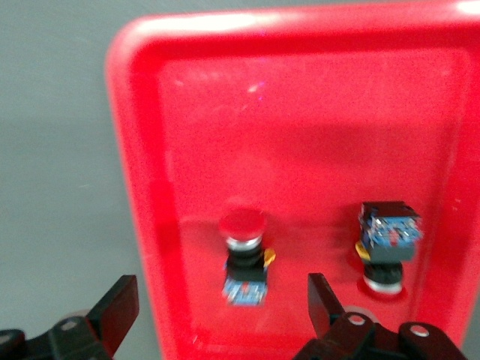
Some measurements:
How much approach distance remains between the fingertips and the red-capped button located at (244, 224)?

about 76 mm

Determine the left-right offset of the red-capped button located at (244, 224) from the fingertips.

12 mm to the right

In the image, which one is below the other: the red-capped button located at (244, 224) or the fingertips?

the fingertips

